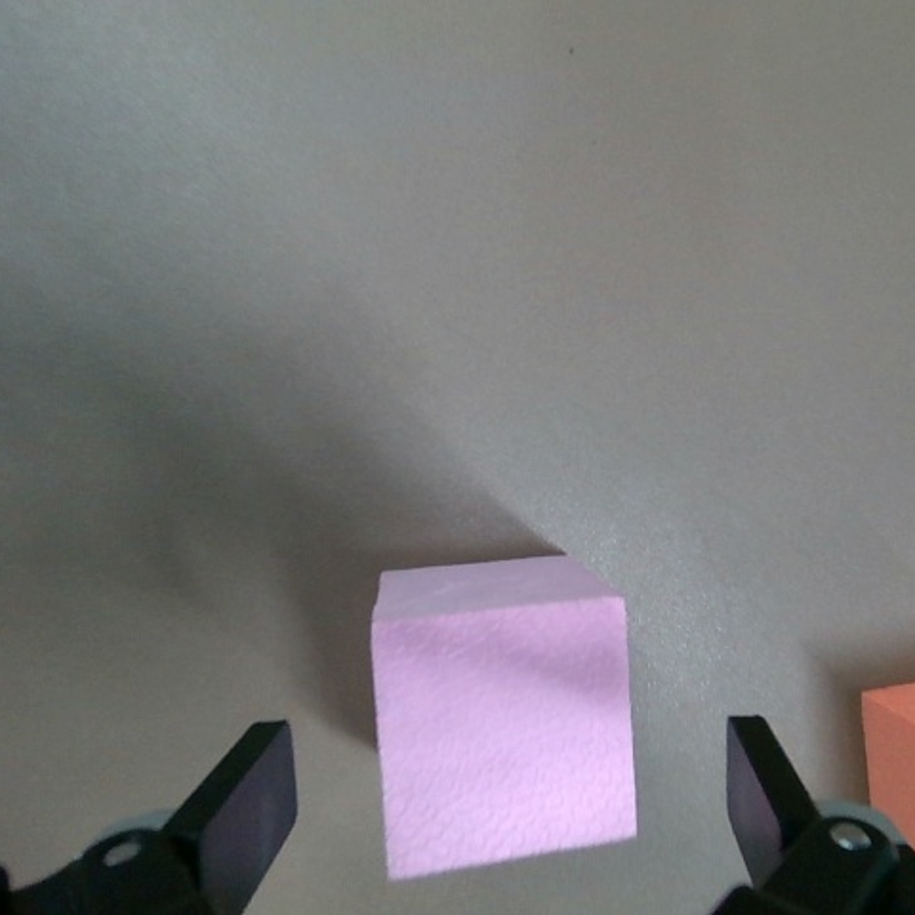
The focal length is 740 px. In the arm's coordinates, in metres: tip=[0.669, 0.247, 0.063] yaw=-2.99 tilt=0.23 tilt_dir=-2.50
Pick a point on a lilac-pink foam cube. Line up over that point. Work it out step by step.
Lilac-pink foam cube: pixel (500, 656)
Going straight down, the gripper lands at: (510, 723)
Gap right in the picture ≈ -0.002 m
Gap up in the picture ≈ 0.015 m
Picture right, in the arm's axes = (cos(yaw), sin(yaw)) = (cos(-2.99), sin(-2.99)) = (-0.989, -0.151)
Picture up, in the arm's axes = (-sin(yaw), cos(yaw)) = (0.151, -0.989)
Move = gap right * picture right + gap up * picture up = -0.002 * (-0.989, -0.151) + 0.015 * (0.151, -0.989) = (0.004, -0.015) m
Goal = tip + move = (0.669, 0.247) + (0.004, -0.015) = (0.673, 0.232) m
Length of the move = sqrt(0.004^2 + (-0.015)^2) = 0.016 m
Lined up before moving (within 0.02 m)? 0.016 < 0.02, so yes
